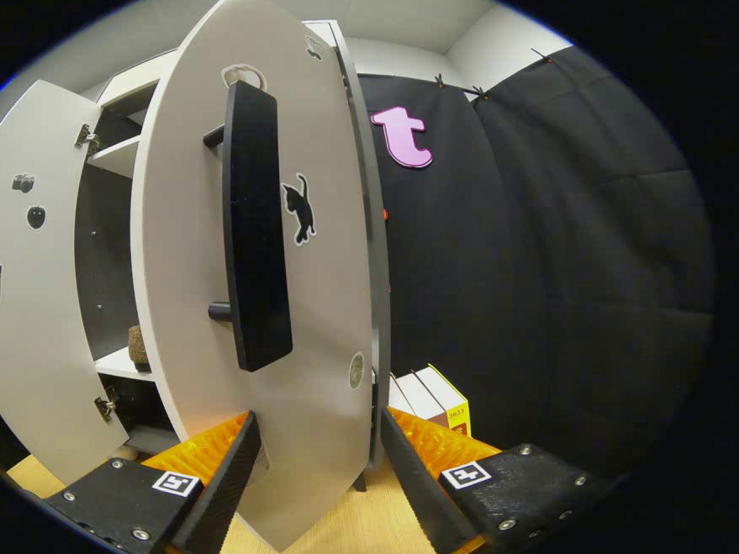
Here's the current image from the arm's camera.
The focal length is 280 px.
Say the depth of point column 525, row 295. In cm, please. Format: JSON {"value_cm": 85.2}
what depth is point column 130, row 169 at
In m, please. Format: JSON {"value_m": 0.364}
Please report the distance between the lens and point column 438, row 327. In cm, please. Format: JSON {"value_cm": 86.4}
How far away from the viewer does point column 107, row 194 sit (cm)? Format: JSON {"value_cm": 33.1}
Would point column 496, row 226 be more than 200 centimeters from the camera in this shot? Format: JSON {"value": false}
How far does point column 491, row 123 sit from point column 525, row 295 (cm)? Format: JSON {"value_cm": 79.5}
